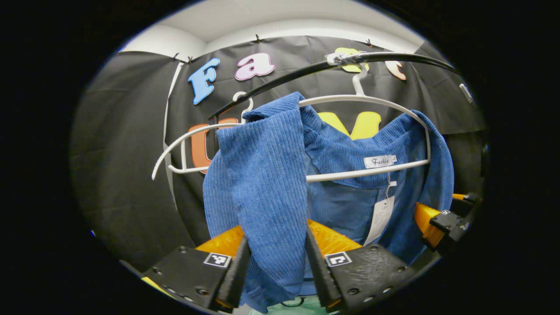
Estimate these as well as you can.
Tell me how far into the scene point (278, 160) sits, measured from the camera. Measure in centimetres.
roughly 9.2 centimetres
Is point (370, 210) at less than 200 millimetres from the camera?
yes
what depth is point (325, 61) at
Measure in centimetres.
roughly 13.7 centimetres
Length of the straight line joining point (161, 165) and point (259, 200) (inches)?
roughly 28.4 inches
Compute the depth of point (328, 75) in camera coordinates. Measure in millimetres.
roughly 499 millimetres
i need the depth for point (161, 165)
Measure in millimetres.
roughly 516 millimetres
